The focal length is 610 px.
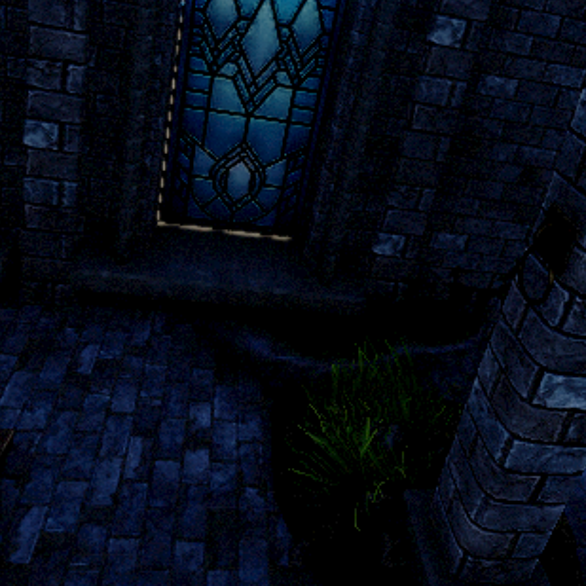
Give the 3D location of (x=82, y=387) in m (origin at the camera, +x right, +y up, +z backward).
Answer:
(-1.55, -0.64, -4.85)

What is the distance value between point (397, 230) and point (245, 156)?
1523 millimetres

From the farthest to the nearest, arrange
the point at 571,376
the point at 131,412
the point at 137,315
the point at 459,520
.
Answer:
the point at 137,315
the point at 131,412
the point at 459,520
the point at 571,376

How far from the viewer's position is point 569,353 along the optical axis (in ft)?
8.83

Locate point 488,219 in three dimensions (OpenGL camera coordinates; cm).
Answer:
(182, 71, -550)

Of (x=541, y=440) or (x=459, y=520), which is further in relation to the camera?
(x=459, y=520)

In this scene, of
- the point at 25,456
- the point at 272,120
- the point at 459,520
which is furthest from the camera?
the point at 272,120

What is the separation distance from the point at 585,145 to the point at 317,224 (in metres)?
3.07

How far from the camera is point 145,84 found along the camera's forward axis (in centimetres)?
433

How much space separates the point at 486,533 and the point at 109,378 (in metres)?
2.97

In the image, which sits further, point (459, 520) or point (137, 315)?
point (137, 315)

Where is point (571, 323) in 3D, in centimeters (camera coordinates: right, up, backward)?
(120, -11, -261)

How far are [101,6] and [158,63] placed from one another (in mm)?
566

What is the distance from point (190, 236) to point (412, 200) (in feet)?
6.70

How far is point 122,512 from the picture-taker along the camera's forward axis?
13.4ft

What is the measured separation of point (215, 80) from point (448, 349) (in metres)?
3.20

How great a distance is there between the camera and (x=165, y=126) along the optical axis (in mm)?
5063

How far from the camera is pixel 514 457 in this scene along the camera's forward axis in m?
3.02

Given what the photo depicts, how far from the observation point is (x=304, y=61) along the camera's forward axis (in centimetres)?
492

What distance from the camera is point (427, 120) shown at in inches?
190

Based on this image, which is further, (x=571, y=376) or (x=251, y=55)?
(x=251, y=55)

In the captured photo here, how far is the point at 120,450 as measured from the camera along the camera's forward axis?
4.46 m

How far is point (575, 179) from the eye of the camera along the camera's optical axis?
8.16 feet
